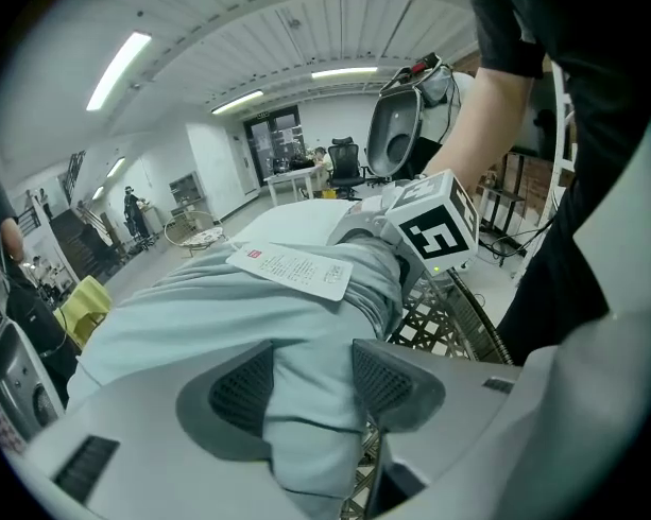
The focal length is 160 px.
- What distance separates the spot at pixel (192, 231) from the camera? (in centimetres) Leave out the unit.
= 296.9
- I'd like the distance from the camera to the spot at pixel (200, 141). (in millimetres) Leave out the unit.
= 2438
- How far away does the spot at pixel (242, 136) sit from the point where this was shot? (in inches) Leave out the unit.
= 156.9
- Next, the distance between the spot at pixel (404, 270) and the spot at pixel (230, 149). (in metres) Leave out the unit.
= 5.294
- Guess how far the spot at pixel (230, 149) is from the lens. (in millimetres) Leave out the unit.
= 3518
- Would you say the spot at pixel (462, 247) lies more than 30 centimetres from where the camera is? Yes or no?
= no
